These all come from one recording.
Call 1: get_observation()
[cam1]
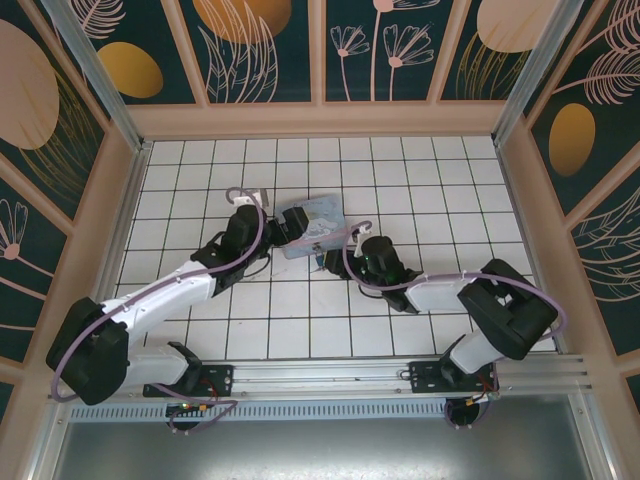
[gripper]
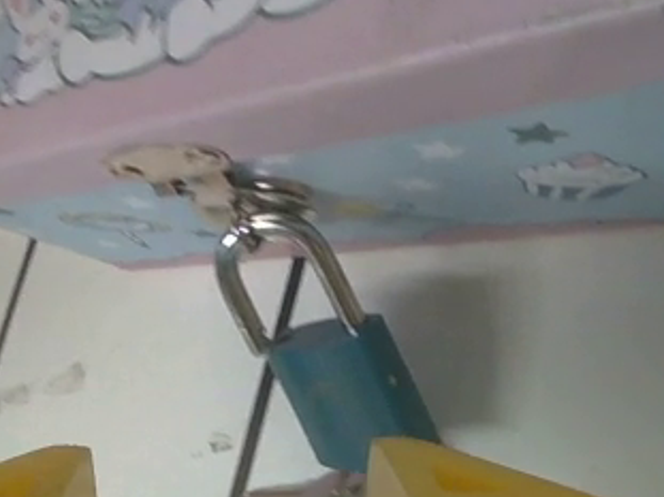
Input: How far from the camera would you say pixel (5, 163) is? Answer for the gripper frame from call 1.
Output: 133 millimeters.
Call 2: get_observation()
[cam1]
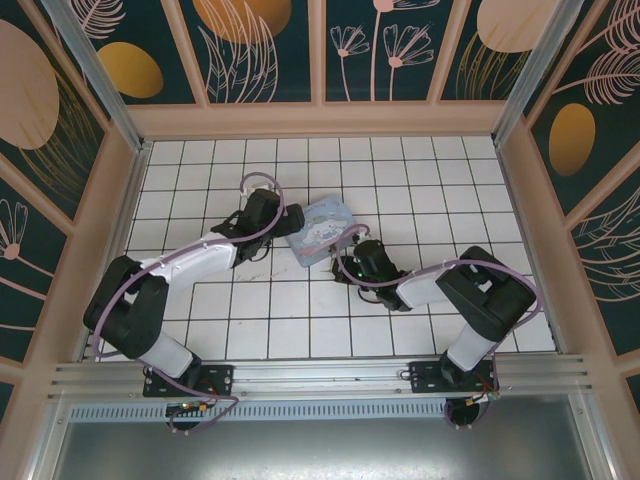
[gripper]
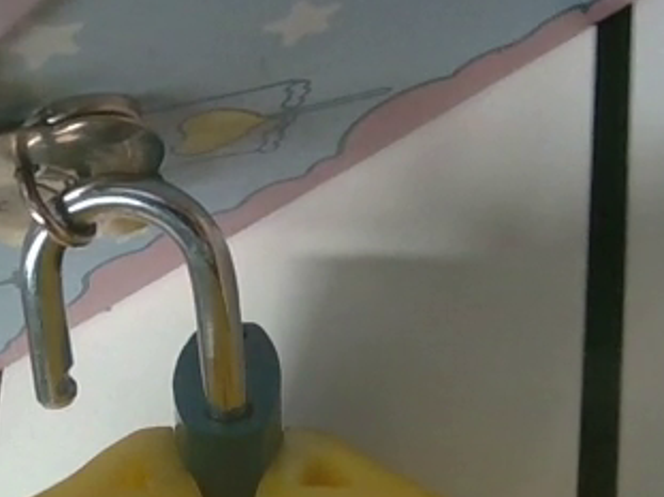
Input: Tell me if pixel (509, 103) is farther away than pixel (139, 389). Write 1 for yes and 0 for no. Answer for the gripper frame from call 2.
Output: 0
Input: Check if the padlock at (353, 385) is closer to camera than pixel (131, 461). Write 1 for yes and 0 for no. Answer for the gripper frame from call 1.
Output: 1
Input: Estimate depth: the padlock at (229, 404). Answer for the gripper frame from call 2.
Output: 84 millimeters.
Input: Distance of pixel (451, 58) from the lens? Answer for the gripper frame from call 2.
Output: 91 millimeters.
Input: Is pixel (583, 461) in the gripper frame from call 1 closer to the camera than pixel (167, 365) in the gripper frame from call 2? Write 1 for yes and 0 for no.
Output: 0
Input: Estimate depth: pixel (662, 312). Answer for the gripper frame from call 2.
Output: 90 millimeters.
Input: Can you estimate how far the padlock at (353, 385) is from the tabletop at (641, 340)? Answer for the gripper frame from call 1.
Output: 47 millimeters.
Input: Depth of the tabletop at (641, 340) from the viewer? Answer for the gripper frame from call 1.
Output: 144 millimeters.
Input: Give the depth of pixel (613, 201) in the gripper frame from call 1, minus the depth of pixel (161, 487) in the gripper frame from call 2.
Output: 59 millimeters.
